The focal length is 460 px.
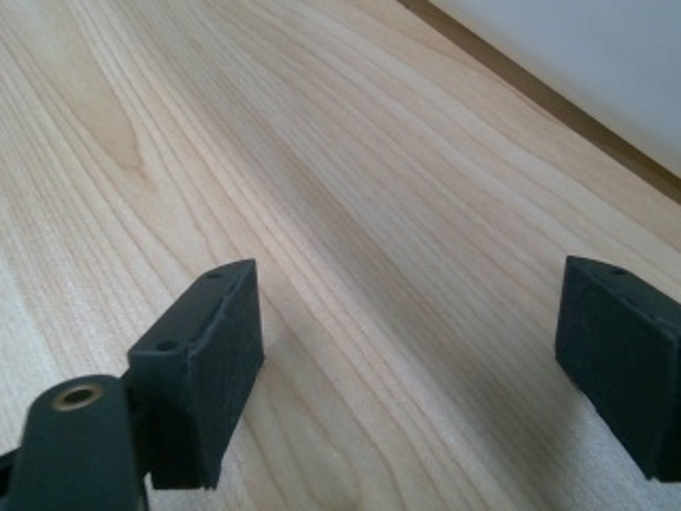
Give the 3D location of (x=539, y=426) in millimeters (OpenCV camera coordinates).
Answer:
(42, 36, 94)

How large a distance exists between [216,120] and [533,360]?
11.3cm

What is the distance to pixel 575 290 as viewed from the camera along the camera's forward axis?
8.3 centimetres

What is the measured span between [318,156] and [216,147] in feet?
0.10

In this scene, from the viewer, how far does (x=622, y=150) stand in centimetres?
13.0

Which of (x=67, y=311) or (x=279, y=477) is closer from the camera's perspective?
(x=279, y=477)

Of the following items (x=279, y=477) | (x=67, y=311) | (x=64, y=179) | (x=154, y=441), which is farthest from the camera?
(x=64, y=179)

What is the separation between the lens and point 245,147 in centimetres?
13.8

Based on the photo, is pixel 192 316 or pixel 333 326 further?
pixel 333 326

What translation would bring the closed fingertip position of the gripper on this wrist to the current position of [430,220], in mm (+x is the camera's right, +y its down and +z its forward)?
(8, -16, 10)

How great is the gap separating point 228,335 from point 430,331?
51 millimetres

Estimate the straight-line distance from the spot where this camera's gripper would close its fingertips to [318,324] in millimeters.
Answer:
24

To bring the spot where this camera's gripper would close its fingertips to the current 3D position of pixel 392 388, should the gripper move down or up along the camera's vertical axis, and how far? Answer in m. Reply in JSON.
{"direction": "down", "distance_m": 0.022}

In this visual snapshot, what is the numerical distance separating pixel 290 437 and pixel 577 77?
0.381 ft

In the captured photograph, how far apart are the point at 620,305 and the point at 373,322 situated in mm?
53

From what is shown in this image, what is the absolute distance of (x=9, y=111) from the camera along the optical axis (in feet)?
0.50

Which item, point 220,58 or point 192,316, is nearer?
point 192,316

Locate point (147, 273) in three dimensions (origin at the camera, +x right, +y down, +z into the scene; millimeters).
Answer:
(-48, 4, 118)

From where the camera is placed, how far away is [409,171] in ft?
0.43

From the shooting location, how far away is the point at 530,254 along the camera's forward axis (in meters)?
0.12

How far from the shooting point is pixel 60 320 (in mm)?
114

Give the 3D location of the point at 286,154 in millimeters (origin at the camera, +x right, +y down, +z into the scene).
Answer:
(-15, -29, 136)

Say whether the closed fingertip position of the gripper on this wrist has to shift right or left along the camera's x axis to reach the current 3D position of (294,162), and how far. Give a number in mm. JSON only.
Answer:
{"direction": "left", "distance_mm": 29}

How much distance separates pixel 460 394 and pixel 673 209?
0.08 m

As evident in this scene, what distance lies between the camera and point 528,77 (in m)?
0.15

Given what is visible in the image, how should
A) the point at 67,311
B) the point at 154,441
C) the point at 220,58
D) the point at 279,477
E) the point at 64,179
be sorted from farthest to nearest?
the point at 220,58 → the point at 64,179 → the point at 67,311 → the point at 279,477 → the point at 154,441

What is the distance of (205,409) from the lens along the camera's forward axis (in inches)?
2.54
